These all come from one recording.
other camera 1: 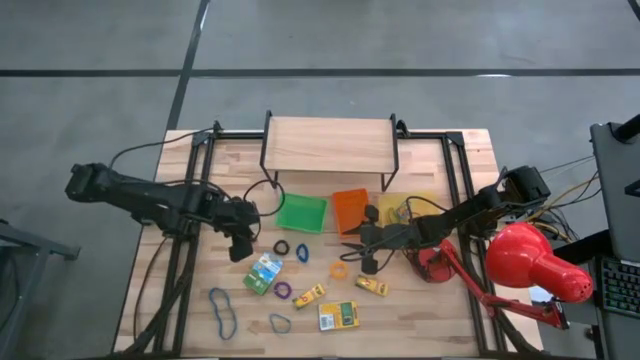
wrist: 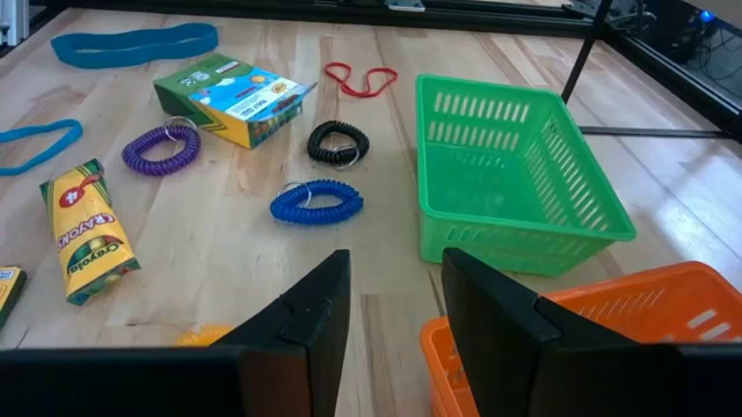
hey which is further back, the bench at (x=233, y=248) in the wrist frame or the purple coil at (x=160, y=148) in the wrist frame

purple coil

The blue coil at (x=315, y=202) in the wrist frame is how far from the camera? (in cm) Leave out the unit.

26.2

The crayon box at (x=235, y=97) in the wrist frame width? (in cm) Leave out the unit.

10.8

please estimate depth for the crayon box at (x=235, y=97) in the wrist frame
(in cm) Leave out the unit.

29.9

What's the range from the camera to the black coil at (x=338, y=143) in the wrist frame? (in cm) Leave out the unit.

31.3

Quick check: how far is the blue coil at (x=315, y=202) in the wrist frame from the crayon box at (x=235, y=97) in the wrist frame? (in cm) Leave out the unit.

11.4

